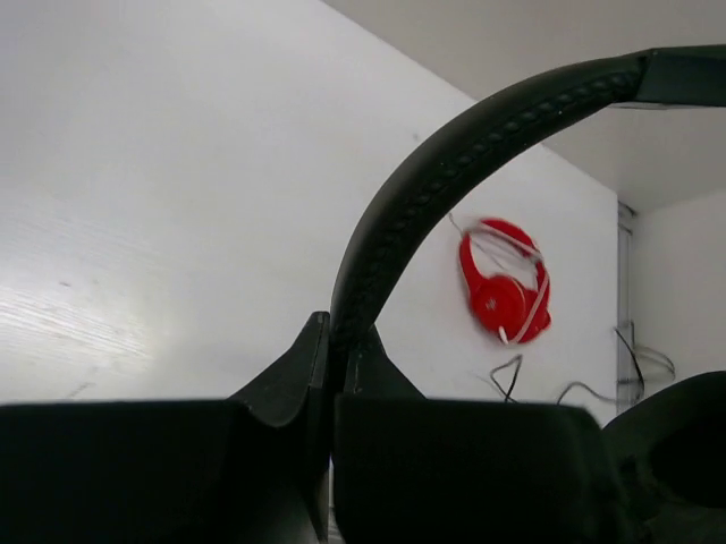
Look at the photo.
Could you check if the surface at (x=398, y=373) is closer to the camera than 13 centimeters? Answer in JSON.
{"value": true}

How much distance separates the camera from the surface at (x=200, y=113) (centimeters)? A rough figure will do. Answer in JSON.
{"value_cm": 55}

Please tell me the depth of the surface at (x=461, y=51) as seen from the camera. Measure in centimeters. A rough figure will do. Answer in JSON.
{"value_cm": 72}

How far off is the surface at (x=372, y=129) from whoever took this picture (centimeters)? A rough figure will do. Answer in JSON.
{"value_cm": 68}

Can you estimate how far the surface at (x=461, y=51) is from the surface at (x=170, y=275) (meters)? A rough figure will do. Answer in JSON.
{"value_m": 0.57}

